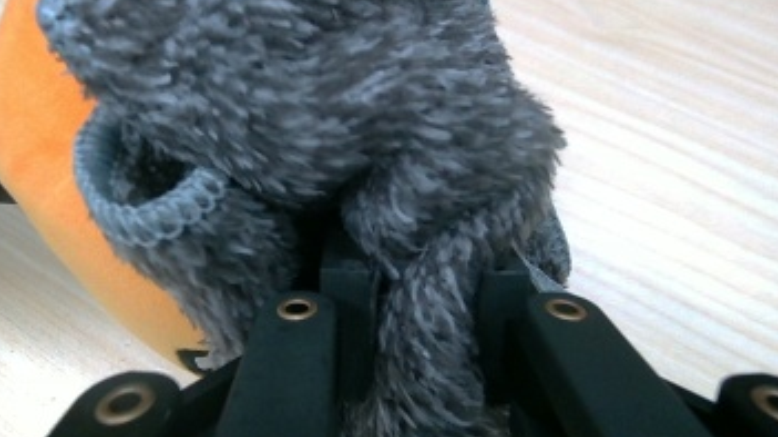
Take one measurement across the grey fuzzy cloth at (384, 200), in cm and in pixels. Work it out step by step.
True size ≈ 7.7 cm
Edge pixels: (87, 200), (548, 200)
Apparent size = 548 - 87 = 461 px
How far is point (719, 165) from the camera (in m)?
0.20
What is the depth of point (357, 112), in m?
0.07
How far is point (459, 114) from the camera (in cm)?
7.4
